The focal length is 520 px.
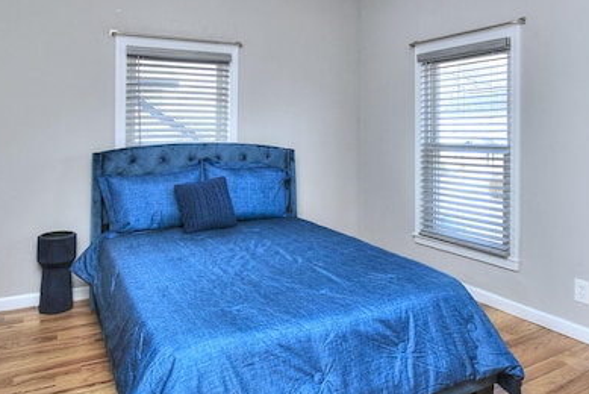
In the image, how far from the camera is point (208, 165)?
12.4ft

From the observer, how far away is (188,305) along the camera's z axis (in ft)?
6.55

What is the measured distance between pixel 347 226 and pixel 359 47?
5.25 ft

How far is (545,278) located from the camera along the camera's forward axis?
3114 millimetres

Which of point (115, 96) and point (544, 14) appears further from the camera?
point (115, 96)

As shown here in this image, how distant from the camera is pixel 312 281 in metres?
2.27

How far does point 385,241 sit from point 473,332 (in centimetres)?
234

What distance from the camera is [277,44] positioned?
169 inches

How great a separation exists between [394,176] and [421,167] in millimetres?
326

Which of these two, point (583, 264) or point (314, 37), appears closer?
point (583, 264)

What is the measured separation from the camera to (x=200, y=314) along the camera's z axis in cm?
190

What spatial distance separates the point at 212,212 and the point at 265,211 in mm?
521

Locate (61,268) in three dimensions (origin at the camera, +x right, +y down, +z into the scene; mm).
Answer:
(-1517, 472, 3484)

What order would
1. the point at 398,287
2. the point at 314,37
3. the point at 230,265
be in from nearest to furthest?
1. the point at 398,287
2. the point at 230,265
3. the point at 314,37

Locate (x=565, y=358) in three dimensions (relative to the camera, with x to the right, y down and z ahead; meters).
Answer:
(1.44, 0.85, 2.68)

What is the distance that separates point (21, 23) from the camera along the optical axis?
3.48m

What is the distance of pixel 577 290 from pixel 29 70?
12.0 ft

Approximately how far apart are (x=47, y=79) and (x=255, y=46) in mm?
1524

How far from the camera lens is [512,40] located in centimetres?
321

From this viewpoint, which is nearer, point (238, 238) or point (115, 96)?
point (238, 238)

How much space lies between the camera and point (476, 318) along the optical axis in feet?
7.07

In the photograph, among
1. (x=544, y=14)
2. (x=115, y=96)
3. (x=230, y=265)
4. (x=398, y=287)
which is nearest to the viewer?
(x=398, y=287)

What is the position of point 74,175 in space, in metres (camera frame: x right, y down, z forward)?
(-1.50, -0.15, 3.66)
